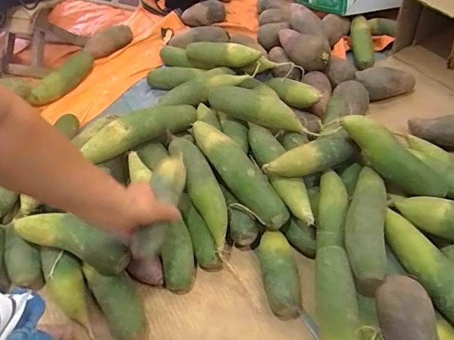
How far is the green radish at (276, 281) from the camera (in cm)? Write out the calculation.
Endpoints: (270, 231), (289, 319)
Actual span ≈ 14.4 cm
Span in pixels = √((289 − 270)² + (319 − 231)²) = 90 px
Focal length ≈ 400 px
Distance = focal length × actual span ÷ span in pixels = 400 × 14.4 ÷ 90 = 64.0 cm
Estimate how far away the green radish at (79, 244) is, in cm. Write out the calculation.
Endpoints: (13, 220), (125, 269)
Actual span ≈ 18.9 cm
Span in pixels = √((125 − 13)² + (269 − 220)²) = 122 px
Distance = focal length × actual span ÷ span in pixels = 400 × 18.9 ÷ 122 = 62.0 cm
